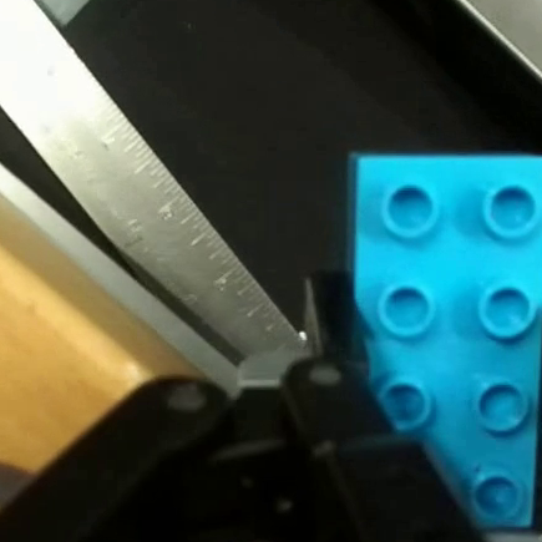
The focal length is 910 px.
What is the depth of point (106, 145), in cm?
28.1
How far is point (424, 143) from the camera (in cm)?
28.4
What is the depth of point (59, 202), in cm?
29.0
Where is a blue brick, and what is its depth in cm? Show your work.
Position in the image: (451, 211)
Endpoints: (365, 339), (541, 341)
Apparent span = √((541 - 365)² + (341 - 339)²) = 176 px
Real span ≈ 2.9 cm
Depth = focal length · real span / apparent span = 910 · 2.9 / 176 = 15.0 cm
